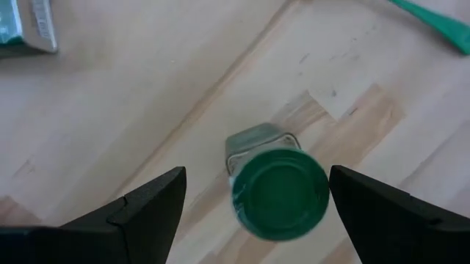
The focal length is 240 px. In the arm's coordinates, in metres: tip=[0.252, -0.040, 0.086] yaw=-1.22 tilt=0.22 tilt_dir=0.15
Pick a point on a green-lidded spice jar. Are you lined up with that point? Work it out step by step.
Green-lidded spice jar: at (277, 192)
Going straight down, the gripper lands at: (259, 175)
Gap right in the image ≈ 0.007 m
Gap up in the image ≈ -0.006 m
Image right, in the arm's axes = (cos(yaw), sin(yaw)) = (cos(-1.22), sin(-1.22)) = (0.344, -0.939)
Image up, in the arm's axes = (-sin(yaw), cos(yaw)) = (0.939, 0.344)
Move = gap right * image right + gap up * image up = 0.007 * (0.344, -0.939) + (-0.006) * (0.939, 0.344) = (-0.003, -0.009) m
New position = tip + move = (0.252, -0.040) + (-0.003, -0.009) = (0.249, -0.049) m
Length of the move = sqrt((-0.003)^2 + (-0.009)^2) = 0.009 m
Lined up (within 0.02 m)? 0.009 < 0.02, so yes
